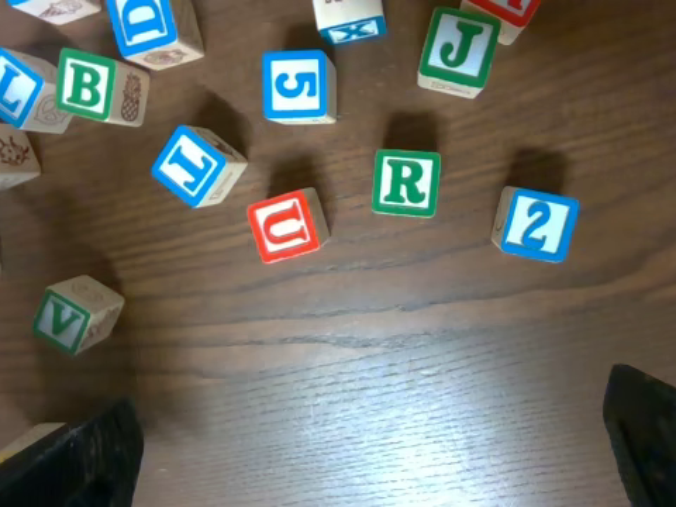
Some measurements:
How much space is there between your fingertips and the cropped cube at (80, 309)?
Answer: 21 cm
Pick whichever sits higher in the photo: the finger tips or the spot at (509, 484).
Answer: the finger tips
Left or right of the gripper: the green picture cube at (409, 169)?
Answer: right
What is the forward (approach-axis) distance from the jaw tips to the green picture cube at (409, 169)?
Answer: 14 cm
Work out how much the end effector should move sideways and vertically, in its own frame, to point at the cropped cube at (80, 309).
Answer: left: 15 cm; down: 6 cm
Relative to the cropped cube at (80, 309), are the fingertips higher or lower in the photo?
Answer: lower
